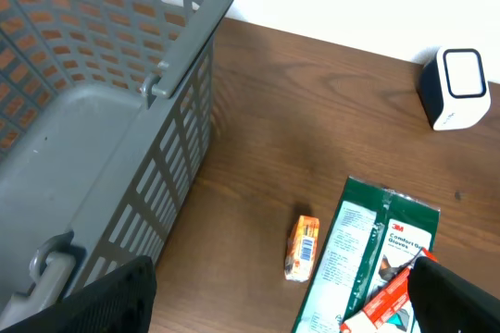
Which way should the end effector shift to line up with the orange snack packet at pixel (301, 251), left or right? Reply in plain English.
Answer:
The answer is right.
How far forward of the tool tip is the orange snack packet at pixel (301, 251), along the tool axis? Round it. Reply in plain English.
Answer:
Still 21 cm.
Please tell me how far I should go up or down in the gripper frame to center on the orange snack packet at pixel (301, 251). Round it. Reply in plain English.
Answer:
Move the gripper 18 cm down.
